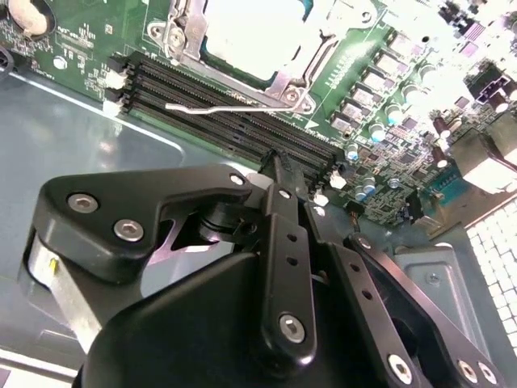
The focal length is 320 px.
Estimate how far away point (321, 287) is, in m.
0.09
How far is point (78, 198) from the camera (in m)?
0.07
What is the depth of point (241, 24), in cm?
15.8
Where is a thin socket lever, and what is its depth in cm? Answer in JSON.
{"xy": [218, 109], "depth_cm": 19.9}
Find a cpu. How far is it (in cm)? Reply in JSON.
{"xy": [251, 33], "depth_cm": 16.1}
